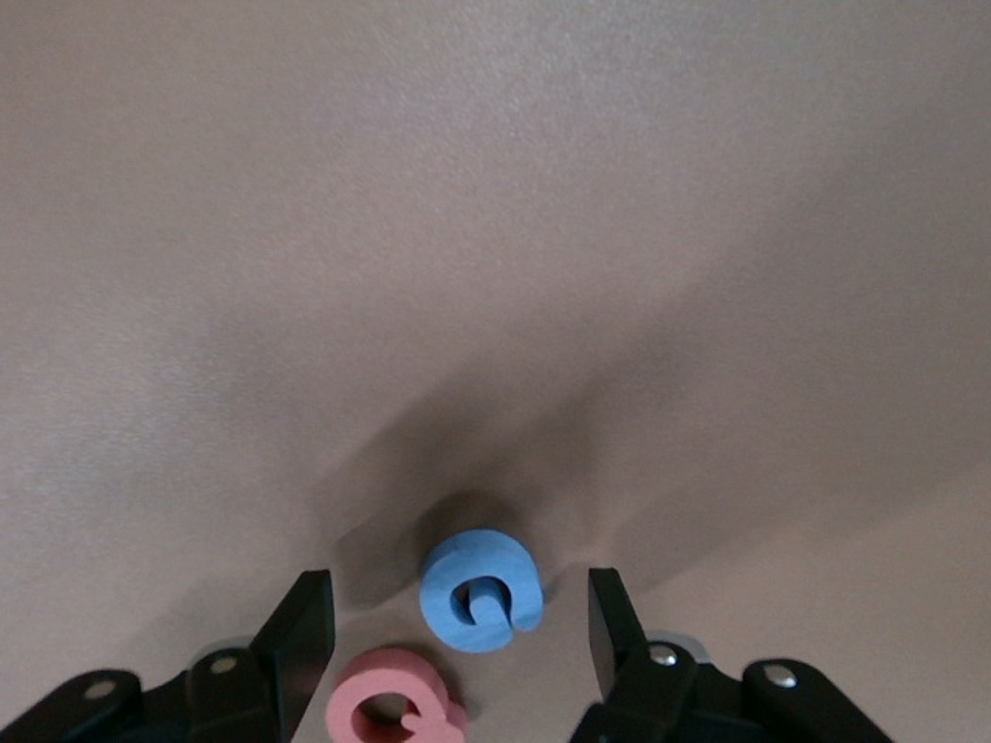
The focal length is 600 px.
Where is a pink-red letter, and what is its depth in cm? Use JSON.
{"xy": [397, 703], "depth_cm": 16.8}
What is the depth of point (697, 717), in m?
0.101
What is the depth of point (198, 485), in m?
0.151
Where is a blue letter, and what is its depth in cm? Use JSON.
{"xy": [483, 587], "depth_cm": 15.0}
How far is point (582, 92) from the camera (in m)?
0.133
